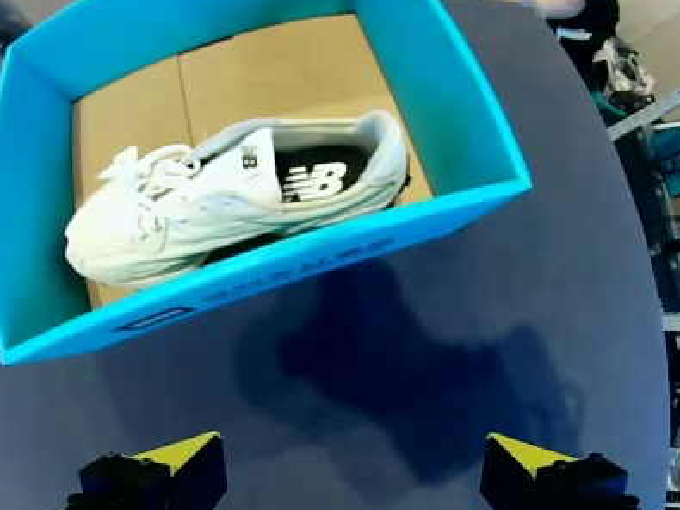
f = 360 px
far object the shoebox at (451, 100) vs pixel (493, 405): pixel (493, 405)
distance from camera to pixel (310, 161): 288 millimetres
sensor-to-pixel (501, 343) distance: 331 millimetres
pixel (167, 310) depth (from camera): 221 millimetres
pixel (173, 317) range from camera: 268 millimetres
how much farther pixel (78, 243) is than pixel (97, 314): 74 millimetres
